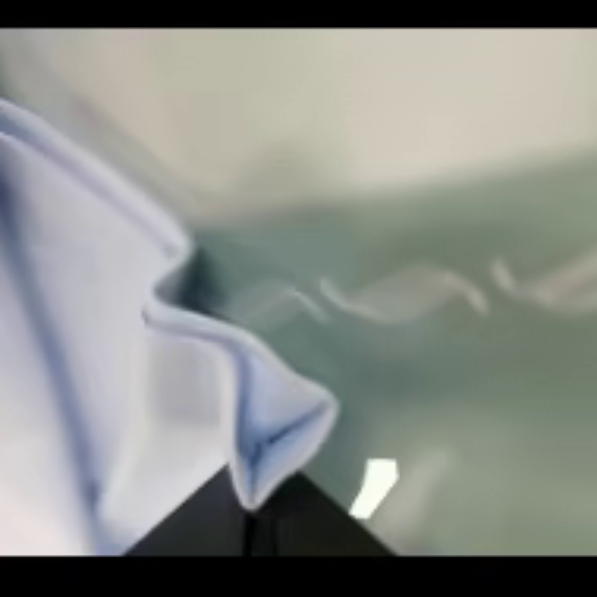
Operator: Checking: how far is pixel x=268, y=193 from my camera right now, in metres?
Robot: About 0.16 metres
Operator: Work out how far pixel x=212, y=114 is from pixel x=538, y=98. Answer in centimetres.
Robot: About 6 centimetres
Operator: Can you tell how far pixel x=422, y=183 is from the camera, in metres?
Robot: About 0.13 metres
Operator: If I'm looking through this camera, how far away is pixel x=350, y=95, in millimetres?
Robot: About 126 millimetres
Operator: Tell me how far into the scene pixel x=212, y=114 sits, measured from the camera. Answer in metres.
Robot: About 0.15 metres
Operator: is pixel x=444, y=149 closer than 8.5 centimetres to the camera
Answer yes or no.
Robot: No
